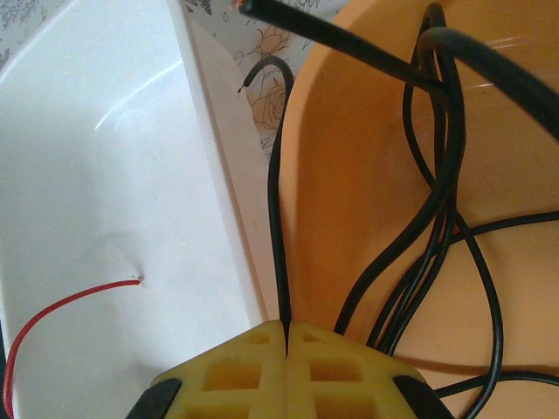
From the end effector fingertips to the white tray @ 105,175 it is 0.203 meters.
